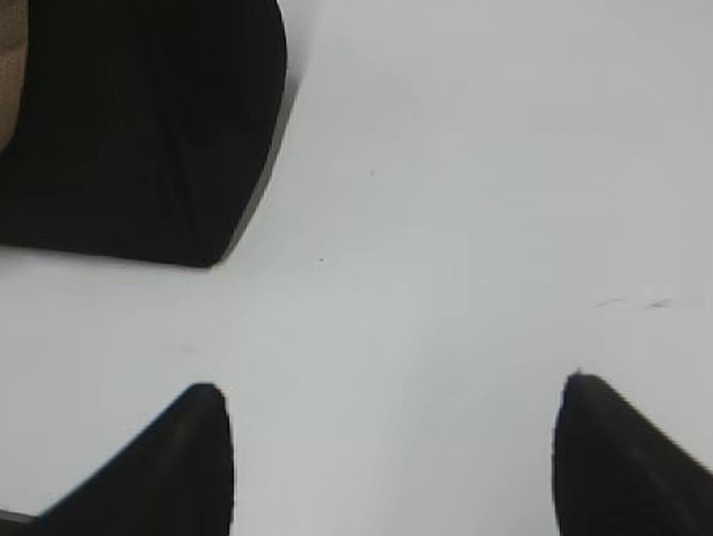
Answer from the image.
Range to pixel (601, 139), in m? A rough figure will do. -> 0.47 meters.
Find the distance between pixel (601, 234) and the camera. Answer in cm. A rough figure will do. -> 43 centimeters.
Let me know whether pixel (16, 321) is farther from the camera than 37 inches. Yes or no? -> No.
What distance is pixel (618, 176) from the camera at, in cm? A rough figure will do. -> 45 centimeters.
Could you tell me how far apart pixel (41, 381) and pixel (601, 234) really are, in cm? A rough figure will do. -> 30 centimeters.
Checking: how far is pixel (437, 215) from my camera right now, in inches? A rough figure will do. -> 17 inches.
